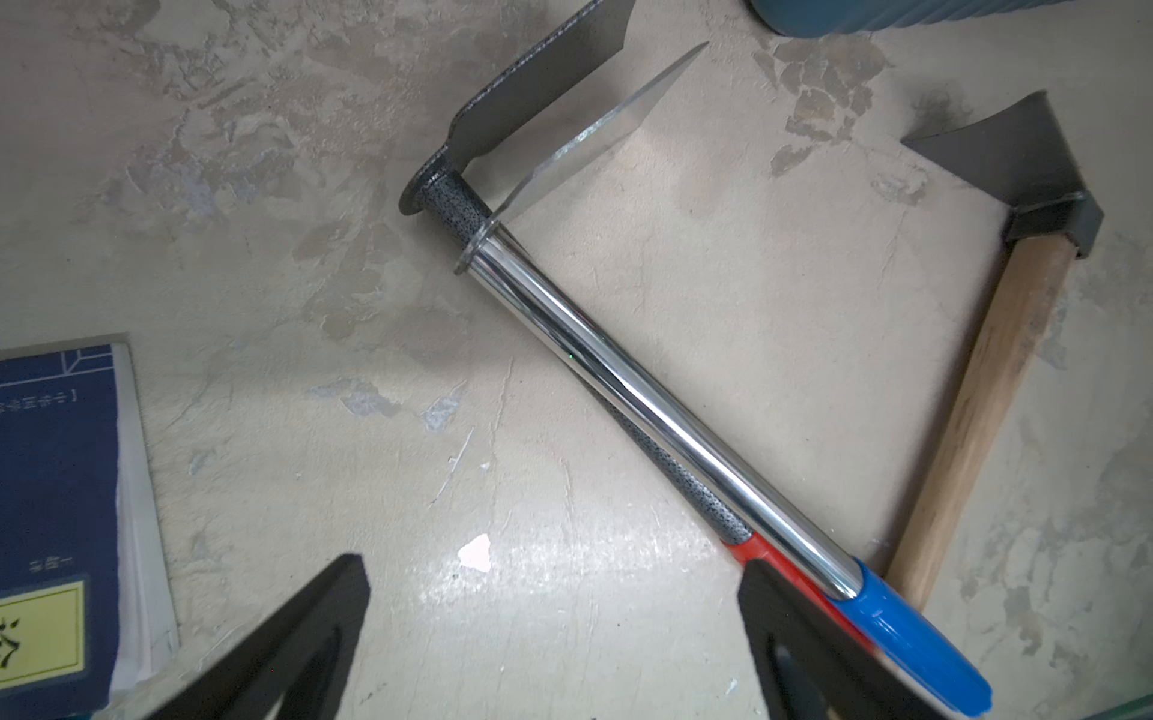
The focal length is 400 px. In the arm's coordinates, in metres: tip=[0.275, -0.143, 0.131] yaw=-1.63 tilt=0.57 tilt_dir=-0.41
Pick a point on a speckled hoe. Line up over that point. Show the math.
Speckled hoe: pixel (452, 203)
Where the gripper would land: (512, 470)
Offset right in the picture ≈ -0.029 m
Offset up in the picture ≈ 0.114 m
Picture right, in the arm's axes = (cos(yaw), sin(yaw)) = (cos(-1.63), sin(-1.63)) = (-0.059, -0.998)
Picture up, in the arm's axes = (-sin(yaw), cos(yaw)) = (0.998, -0.059)
Move = offset right × picture right + offset up × picture up = -0.029 × (-0.059, -0.998) + 0.114 × (0.998, -0.059) = (0.115, 0.022) m
Goal = tip + move = (0.275, -0.143) + (0.115, 0.022) = (0.390, -0.121) m
Length of the move = √(0.115² + 0.022²) = 0.117 m
Lined up already (within 0.02 m)? 0.117 ≥ 0.02, so no
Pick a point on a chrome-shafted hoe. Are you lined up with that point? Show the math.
Chrome-shafted hoe: pixel (654, 398)
Where the gripper would land: (512, 470)
Offset right in the picture ≈ 0.055 m
Offset up in the picture ≈ 0.035 m
Picture right, in the arm's axes = (cos(yaw), sin(yaw)) = (cos(-1.63), sin(-1.63)) = (-0.059, -0.998)
Picture up, in the arm's axes = (-sin(yaw), cos(yaw)) = (0.998, -0.059)
Move = offset right × picture right + offset up × picture up = 0.055 × (-0.059, -0.998) + 0.035 × (0.998, -0.059) = (0.032, -0.057) m
Goal = tip + move = (0.275, -0.143) + (0.032, -0.057) = (0.307, -0.200) m
Length of the move = √(0.032² + (-0.057)²) = 0.065 m
Lined up (within 0.02 m)? 0.065 ≥ 0.02, so no
